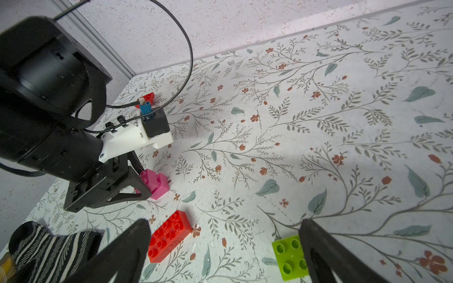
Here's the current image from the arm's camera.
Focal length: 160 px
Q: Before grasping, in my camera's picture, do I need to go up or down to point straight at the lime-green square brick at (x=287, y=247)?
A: Down.
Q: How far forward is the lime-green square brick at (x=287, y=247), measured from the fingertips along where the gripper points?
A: 40 mm.
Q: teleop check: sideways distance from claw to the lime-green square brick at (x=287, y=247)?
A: 65 mm to the right.
